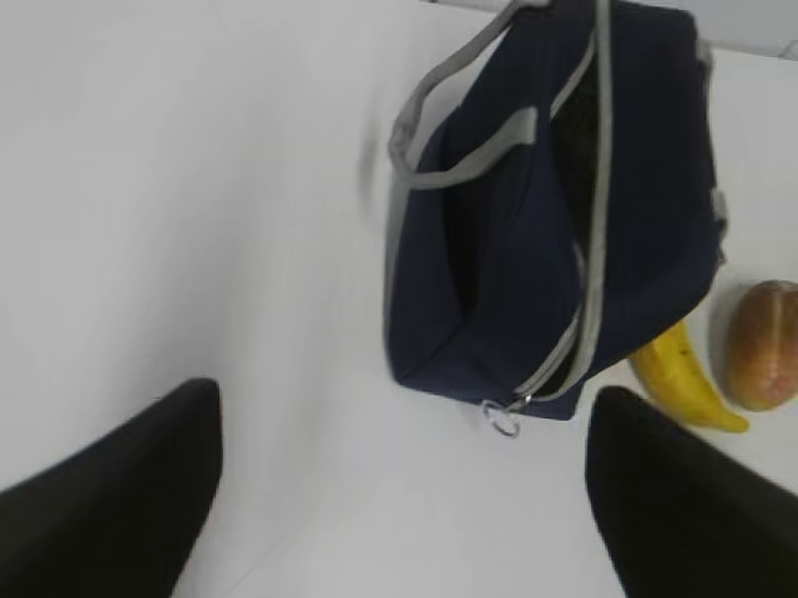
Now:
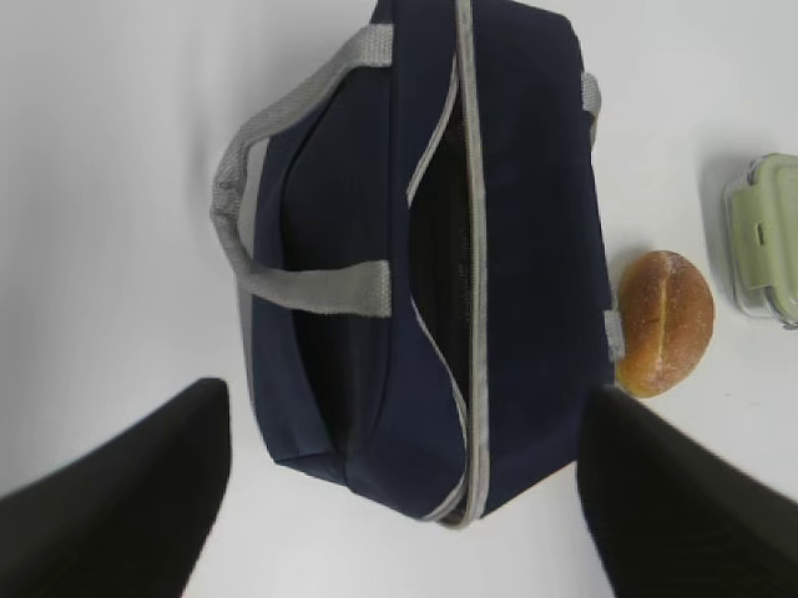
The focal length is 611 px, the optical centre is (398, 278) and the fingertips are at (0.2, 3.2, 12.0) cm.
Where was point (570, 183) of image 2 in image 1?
[686, 100]
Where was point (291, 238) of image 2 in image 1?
[441, 158]
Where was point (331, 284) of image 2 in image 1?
[482, 152]
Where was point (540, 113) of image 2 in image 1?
[659, 56]
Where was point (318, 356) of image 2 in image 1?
[455, 240]
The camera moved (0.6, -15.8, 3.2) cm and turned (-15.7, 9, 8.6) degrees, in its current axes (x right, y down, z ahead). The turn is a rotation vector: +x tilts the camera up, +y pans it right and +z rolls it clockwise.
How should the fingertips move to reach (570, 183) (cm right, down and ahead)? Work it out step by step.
Same point in image 1: (686, 100)
Lens distortion: small
Without the rotation = (686, 100) rotated by (15.7, -9, -8.6) degrees = (562, -124)
Disparity in y = -124 − 183 = -307 px
Pixels from centre = -124 − 278 = -402 px
Depth = (focal length × move down − pixels from centre × move ahead) / disparity = (611 × (-15.8) − (-402) × 3.2) / (-307) = (-9653.8 − (-1286.4)) / (-307) = -8367.4 / (-307) = 27.3 cm
Right of the camera = (x − centre x) × depth / focal length = (570 − 398) × 27.3 / 611 = 7.7 cm
Down from the camera = (y − centre y) × depth / focal length = (183 − 278) × 27.3 / 611 = -4.2 cm
Offset = (right, down, depth) − fingertips = (7.7, -4.2, 27.3) − (0.2, 3.2, 12.0) = (7.5, -7.4, 15.3) cm
Is that point where the fingertips would close? no
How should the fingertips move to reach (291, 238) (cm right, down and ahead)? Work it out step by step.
Same point in image 1: (441, 158)
Lens distortion: small
Without the rotation = (441, 158) rotated by (15.7, -9, -8.6) degrees = (310, -30)
Disparity in y = -30 − 238 = -268 px
Pixels from centre = -30 − 278 = -308 px
Depth = (focal length × move down − pixels from centre × move ahead) / disparity = (611 × (-15.8) − (-308) × 3.2) / (-268) = (-9653.8 − (-985.6)) / (-268) = -8668.2 / (-268) = 32.3 cm
Right of the camera = (x − centre x) × depth / focal length = (291 − 398) × 32.3 / 611 = -5.7 cm
Down from the camera = (y − centre y) × depth / focal length = (238 − 278) × 32.3 / 611 = -2.1 cm
Offset = (right, down, depth) − fingertips = (-5.7, -2.1, 32.3) − (0.2, 3.2, 12.0) = (-5.9, -5.3, 20.3) cm
Is that point where the fingertips would close? no
